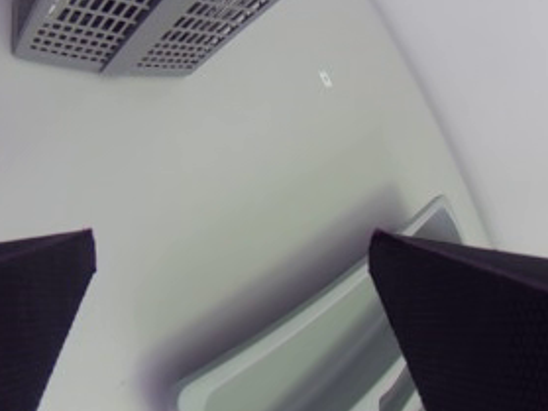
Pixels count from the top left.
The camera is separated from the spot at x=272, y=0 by 0.258 meters.
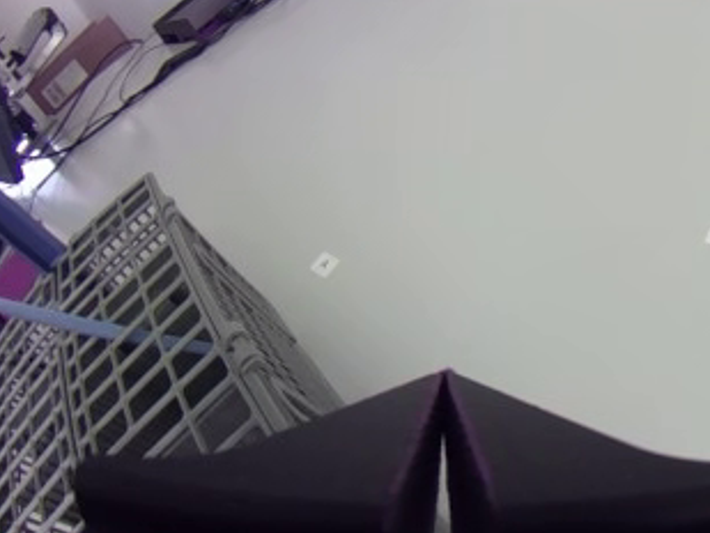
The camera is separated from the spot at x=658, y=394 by 0.186 meters.
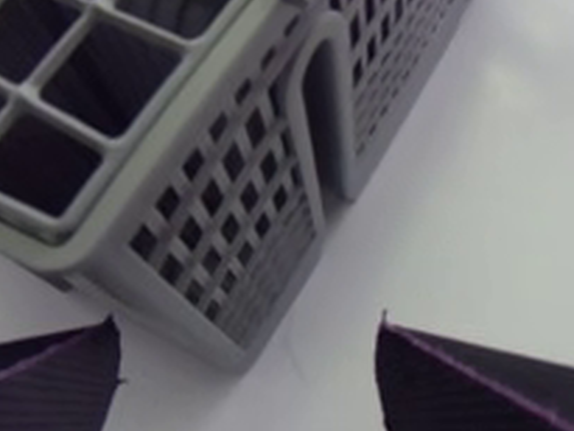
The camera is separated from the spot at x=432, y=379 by 0.085 meters.
